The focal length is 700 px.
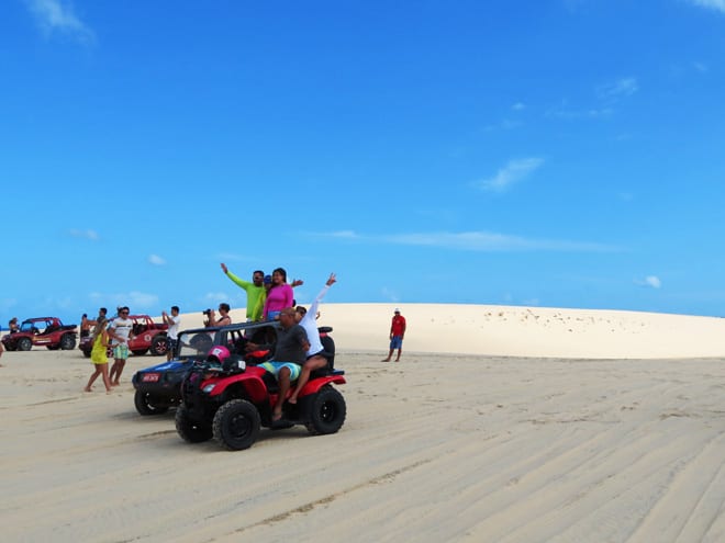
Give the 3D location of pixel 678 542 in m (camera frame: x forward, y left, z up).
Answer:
(4.34, -1.94, -1.67)

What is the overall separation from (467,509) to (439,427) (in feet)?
12.1

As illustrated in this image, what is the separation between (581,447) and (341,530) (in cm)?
359

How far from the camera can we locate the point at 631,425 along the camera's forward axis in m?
8.69

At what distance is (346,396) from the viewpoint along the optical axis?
12477 mm

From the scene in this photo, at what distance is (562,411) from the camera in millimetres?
9945

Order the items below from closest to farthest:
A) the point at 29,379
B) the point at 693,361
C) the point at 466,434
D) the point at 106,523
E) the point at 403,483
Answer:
the point at 106,523
the point at 403,483
the point at 466,434
the point at 29,379
the point at 693,361

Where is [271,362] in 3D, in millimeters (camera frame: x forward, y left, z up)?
(8195, 1054, -1060)

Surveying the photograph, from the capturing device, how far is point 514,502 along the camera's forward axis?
518cm

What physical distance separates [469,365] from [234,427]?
12.8 m

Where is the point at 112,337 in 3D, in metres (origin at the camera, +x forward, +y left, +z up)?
(13.40, 4.75, -1.25)

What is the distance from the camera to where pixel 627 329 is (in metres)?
40.1

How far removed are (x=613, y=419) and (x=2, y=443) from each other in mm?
7536

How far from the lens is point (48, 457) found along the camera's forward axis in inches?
291

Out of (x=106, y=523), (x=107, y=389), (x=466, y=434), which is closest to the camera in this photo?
(x=106, y=523)

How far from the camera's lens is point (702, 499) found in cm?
526

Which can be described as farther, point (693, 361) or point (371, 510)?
point (693, 361)

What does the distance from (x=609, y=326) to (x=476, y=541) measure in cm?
3944

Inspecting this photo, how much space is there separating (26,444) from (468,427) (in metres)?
5.21

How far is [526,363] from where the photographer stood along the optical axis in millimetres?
20688

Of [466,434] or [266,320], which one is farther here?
[266,320]

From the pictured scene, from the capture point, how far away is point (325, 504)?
17.3 feet

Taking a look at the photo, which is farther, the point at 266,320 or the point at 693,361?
the point at 693,361
